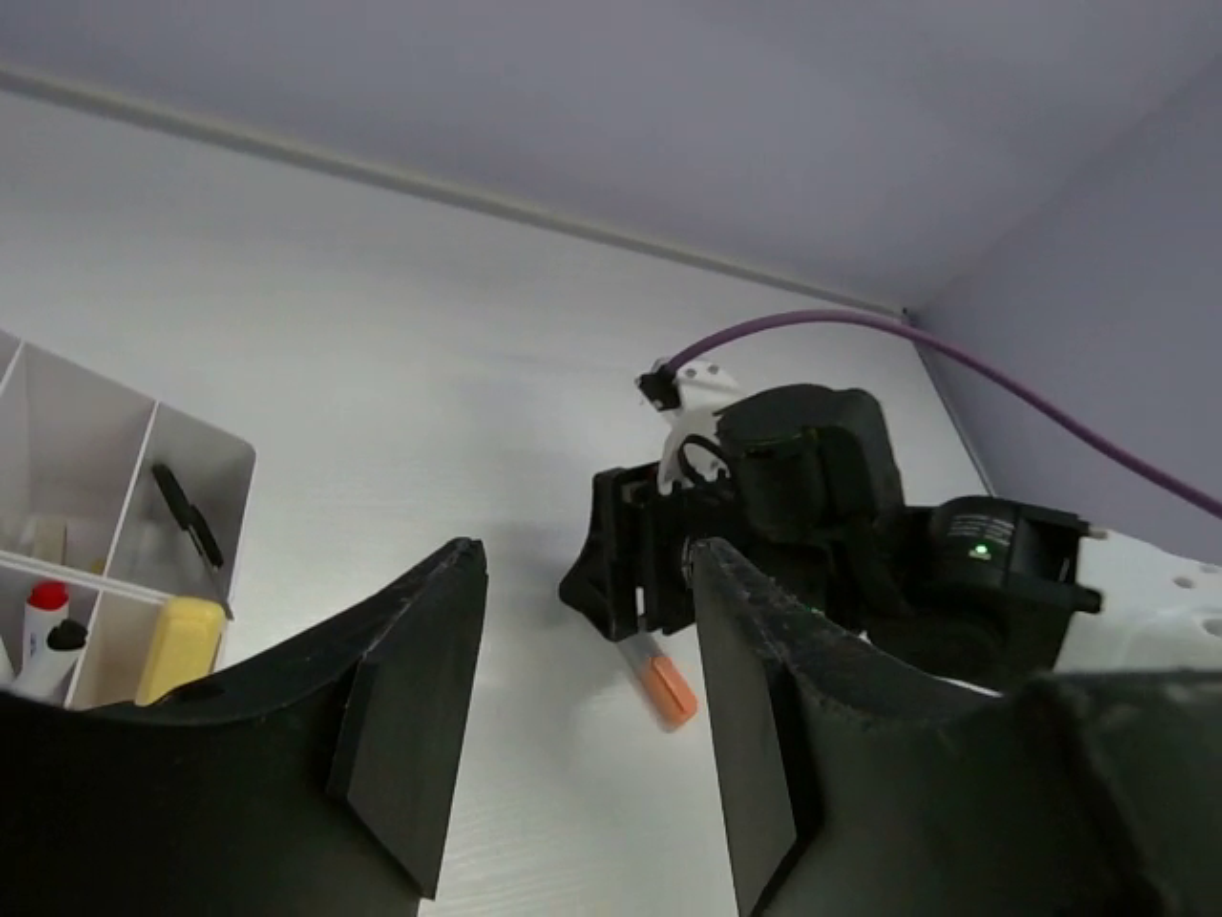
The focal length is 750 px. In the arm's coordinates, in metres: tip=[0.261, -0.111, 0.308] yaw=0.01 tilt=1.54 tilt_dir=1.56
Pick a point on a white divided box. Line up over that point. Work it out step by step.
White divided box: pixel (83, 438)
Where the gripper would land: (316, 833)
Offset right in the picture ≈ -0.150 m
Offset up in the picture ≈ 0.144 m
Picture right, in the arm's axes = (cos(yaw), sin(yaw)) = (cos(0.01), sin(0.01)) = (1.000, 0.010)
Picture up, in the arm's axes = (-sin(yaw), cos(yaw)) = (-0.010, 1.000)
Move = offset right × picture right + offset up × picture up = -0.150 × (1.000, 0.010) + 0.144 × (-0.010, 1.000) = (-0.151, 0.142) m
Target = tip + move = (0.261, -0.111) + (-0.151, 0.142) = (0.110, 0.031) m
Length of the move = √((-0.151)² + 0.142²) = 0.207 m
Lined up before the move (within 0.02 m)? 0.207 ≥ 0.02, so no
